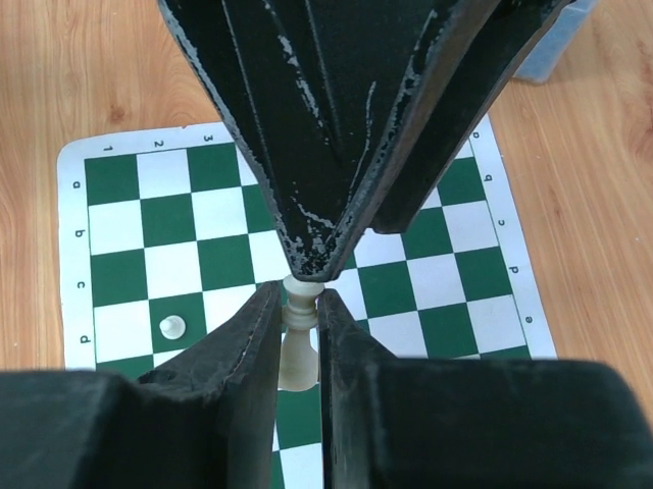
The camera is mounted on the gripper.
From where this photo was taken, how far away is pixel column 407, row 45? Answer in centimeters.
about 7.3 centimeters

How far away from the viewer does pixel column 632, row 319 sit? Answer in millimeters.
about 330 millimeters

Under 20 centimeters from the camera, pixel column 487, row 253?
no

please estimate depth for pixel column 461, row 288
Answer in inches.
about 12.7 inches

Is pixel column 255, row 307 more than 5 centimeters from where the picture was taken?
yes

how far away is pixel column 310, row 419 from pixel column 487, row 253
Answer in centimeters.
about 17.6 centimeters

